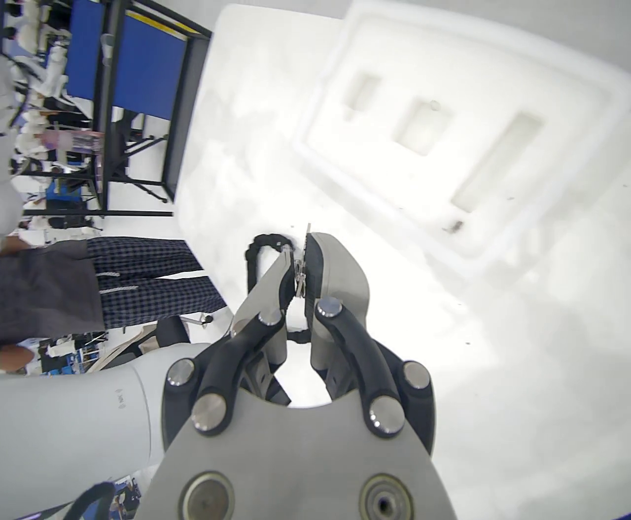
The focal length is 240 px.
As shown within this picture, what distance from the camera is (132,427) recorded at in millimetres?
413

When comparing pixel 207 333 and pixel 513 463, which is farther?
pixel 207 333

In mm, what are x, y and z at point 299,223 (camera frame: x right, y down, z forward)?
(-13, -49, 418)

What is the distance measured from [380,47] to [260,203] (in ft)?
1.048

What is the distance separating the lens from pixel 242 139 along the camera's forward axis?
50.0 cm

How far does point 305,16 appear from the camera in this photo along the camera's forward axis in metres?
0.358

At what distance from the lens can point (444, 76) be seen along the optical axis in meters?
0.224

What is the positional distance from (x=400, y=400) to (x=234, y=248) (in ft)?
1.748

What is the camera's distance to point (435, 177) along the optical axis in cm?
24.3

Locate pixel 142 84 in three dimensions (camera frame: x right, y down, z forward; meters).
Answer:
(-1.180, -1.209, 1.628)

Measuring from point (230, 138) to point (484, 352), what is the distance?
0.590 meters

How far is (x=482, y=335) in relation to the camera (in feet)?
0.839

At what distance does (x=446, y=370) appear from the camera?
283 millimetres

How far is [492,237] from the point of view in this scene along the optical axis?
0.214 m

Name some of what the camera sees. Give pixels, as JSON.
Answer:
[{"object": "chain lock", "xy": [256, 251]}, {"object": "key", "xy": [300, 276]}]

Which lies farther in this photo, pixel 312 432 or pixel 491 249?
pixel 491 249

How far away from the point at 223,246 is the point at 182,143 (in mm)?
853

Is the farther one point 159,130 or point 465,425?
point 159,130
